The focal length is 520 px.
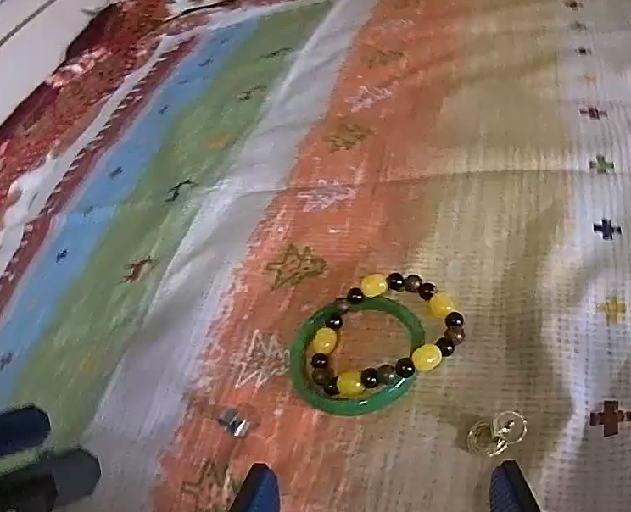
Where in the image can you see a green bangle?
(304, 384)

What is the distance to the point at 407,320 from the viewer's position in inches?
10.86

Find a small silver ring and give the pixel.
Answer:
(236, 421)

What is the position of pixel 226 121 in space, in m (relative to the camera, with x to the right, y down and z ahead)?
(-0.092, -0.139, 0.519)

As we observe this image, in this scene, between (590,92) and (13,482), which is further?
(590,92)

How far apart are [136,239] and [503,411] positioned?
0.330 metres

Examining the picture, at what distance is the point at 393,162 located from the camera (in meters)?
0.375

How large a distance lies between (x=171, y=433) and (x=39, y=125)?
73.6 centimetres

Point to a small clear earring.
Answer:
(497, 435)

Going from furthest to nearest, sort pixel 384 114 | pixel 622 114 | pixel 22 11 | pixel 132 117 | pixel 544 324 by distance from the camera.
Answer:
pixel 22 11 → pixel 132 117 → pixel 384 114 → pixel 622 114 → pixel 544 324

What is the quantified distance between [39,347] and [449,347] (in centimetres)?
33.3

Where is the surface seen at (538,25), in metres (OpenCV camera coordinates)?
(0.209, -0.242, 0.455)

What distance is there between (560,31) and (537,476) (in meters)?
0.423

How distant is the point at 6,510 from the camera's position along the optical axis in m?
0.121

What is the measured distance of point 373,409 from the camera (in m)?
0.247

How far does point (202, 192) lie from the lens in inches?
17.27

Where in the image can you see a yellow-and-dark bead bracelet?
(433, 350)

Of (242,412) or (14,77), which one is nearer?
(242,412)

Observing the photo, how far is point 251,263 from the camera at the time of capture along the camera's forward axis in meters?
0.354

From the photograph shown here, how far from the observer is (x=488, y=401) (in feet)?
0.747

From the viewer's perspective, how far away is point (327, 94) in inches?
18.97
